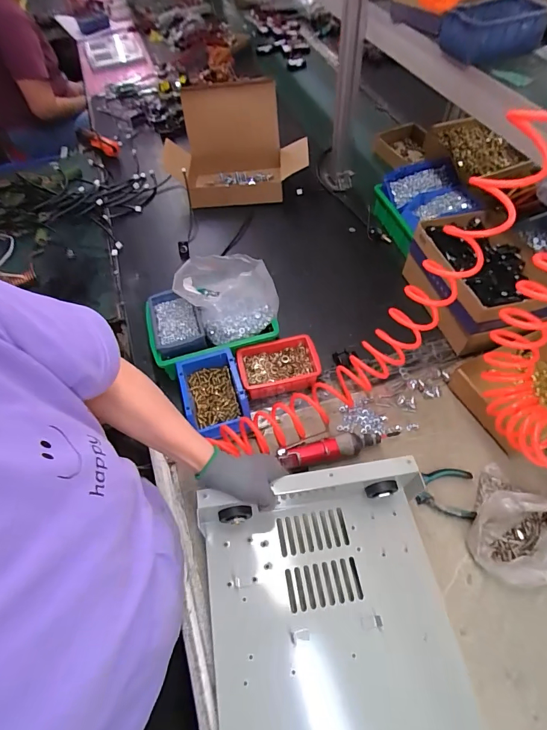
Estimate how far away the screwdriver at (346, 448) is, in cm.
66.5
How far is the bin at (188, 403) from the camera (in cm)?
70.1
